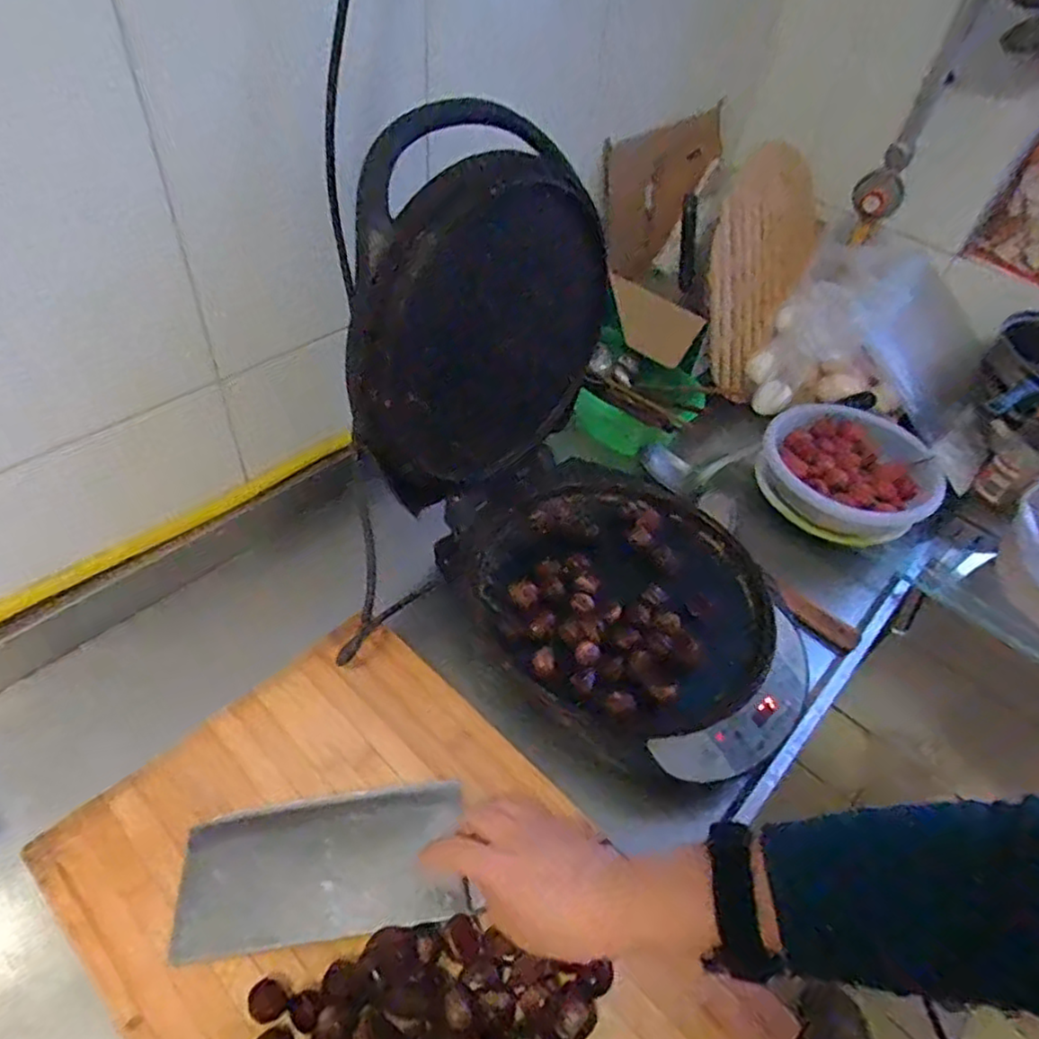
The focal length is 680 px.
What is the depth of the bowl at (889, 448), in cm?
81.0
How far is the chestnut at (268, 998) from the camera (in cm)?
44.1
